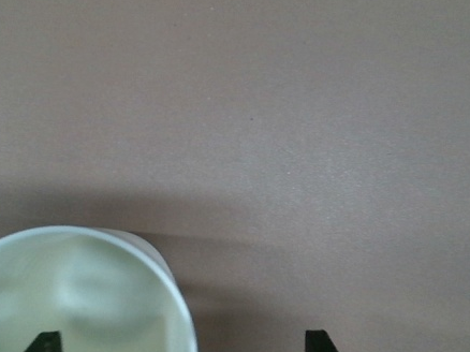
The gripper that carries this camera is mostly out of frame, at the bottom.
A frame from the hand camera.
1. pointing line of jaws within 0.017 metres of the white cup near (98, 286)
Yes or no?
no
